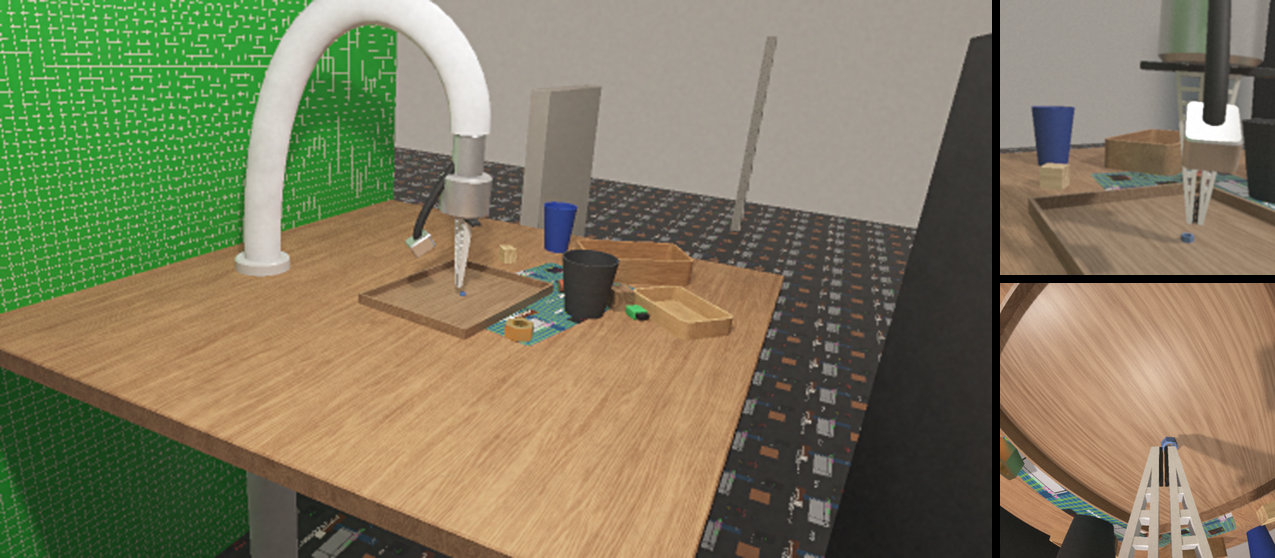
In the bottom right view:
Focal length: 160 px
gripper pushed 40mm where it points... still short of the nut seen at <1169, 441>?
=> no
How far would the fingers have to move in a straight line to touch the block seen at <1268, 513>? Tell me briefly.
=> Right now, the block seen at <1268, 513> is 22.1cm from the gripper tips.
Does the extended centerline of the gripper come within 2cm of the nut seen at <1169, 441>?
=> yes
